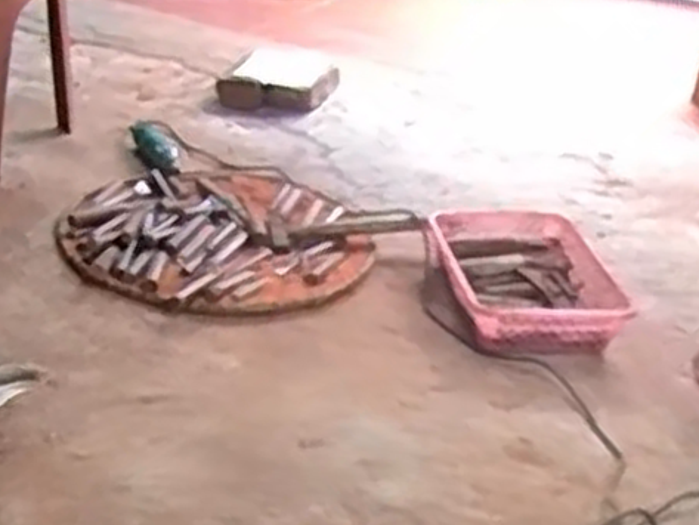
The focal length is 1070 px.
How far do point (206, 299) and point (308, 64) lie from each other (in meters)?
0.898

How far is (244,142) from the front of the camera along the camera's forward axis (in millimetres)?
2050

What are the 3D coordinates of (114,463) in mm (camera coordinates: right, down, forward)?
(-269, 230, 1195)

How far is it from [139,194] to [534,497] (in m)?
0.828

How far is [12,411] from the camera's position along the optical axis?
123.6 centimetres

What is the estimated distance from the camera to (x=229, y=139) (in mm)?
2039

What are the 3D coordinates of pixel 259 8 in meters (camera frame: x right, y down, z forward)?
(-0.235, -0.644, 2.720)

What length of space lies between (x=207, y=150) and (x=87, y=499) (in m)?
0.979

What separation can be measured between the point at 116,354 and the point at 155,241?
253 millimetres

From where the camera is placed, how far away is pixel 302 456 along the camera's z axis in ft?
4.124

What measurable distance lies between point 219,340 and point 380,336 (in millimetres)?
234

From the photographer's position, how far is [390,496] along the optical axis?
1.226 meters

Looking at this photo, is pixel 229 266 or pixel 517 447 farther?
pixel 229 266

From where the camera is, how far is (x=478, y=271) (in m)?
1.665

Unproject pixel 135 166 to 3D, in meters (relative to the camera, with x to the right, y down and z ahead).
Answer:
(-0.391, -0.175, 1.912)

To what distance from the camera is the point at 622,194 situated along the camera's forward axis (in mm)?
2005

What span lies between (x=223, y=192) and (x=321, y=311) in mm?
340

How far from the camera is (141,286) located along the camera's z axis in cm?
153.3

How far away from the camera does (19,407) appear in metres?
1.253
